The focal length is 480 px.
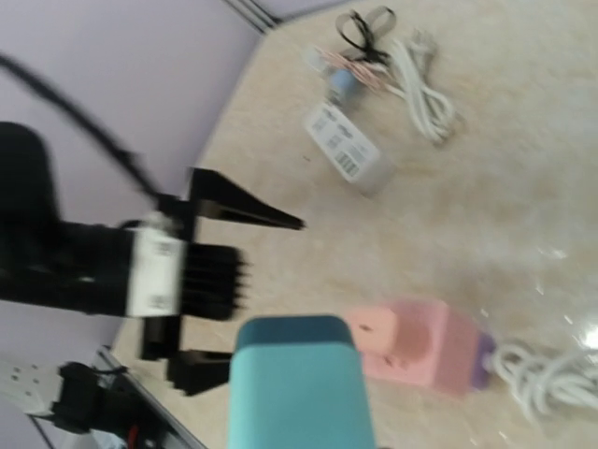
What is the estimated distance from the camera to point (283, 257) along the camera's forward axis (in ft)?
1.936

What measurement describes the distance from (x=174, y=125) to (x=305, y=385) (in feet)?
2.844

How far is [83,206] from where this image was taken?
800 millimetres

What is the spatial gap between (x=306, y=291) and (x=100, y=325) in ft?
1.642

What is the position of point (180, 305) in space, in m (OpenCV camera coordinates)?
(-0.056, 0.040, 0.229)

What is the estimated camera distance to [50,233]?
22.8 centimetres

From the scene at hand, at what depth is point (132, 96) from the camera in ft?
2.732

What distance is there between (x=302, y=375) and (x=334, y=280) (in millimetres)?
429

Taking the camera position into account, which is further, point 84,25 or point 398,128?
point 84,25

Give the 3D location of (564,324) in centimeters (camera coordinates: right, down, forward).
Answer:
(20.5, 7.5, 32.8)

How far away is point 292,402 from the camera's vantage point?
0.274 ft

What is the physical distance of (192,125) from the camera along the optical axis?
3.007 feet

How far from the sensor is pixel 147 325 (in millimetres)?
277

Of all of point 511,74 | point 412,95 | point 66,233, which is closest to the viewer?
point 66,233

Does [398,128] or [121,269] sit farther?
[398,128]

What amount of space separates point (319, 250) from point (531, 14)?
36.4 centimetres

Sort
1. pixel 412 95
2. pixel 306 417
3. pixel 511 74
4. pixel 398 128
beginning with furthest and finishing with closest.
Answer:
1. pixel 398 128
2. pixel 412 95
3. pixel 511 74
4. pixel 306 417

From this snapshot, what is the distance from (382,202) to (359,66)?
7.26 inches

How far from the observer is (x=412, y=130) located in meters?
0.531

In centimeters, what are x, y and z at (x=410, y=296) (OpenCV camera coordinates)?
(10.9, 6.8, 43.7)

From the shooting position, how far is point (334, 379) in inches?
3.48

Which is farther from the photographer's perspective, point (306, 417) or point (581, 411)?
point (581, 411)

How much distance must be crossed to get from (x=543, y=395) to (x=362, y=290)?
0.744 ft
